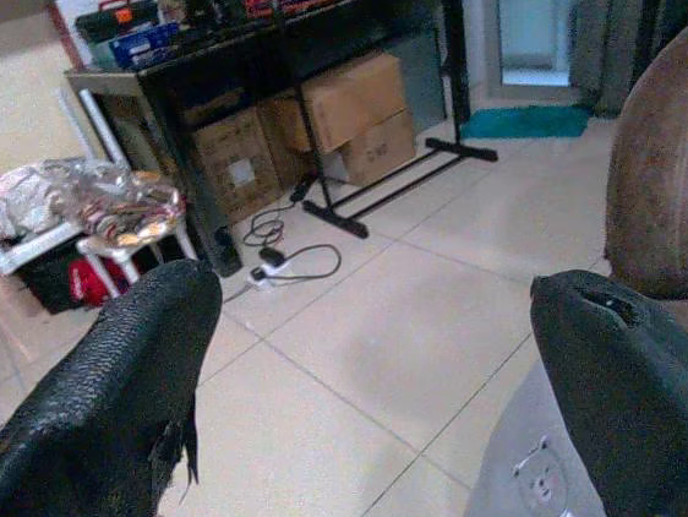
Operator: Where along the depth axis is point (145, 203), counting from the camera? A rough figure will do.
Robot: ~1.5 meters
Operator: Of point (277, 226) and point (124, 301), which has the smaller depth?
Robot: point (124, 301)
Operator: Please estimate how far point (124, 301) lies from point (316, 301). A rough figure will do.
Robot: ~1.4 meters
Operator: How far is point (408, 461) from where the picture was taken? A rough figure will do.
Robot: ~1.0 meters
